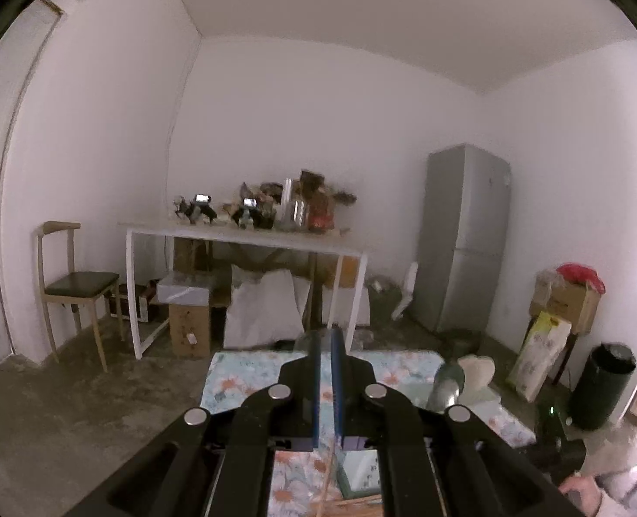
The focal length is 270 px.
The Euclidean distance from the fridge near x=464, y=240 to the pale green utensil holder near x=360, y=469 measures 2.10 meters.
The Euclidean distance from the metal spoon near x=444, y=389 to the white table near x=243, y=238 measures 1.00 meters.
The Euclidean distance from the spot at x=372, y=221 to the floral tablecloth near x=243, y=374 measures 2.12 meters.
The Euclidean distance from the spot at x=193, y=276 to the spot at x=449, y=280 measures 1.88 meters.
The Euclidean distance from the spot at x=148, y=277 to the spot at x=473, y=306 measures 2.93 meters.
The Euclidean distance from the spot at x=163, y=200 to the spot at x=113, y=331 measures 1.33 meters.
The additional distance from the camera to the spot at x=163, y=200, beyond the floral tablecloth near x=243, y=374, is 1.70 meters.
Of the metal spoon near x=444, y=389 and the white table near x=243, y=238, the camera is farther from the white table.
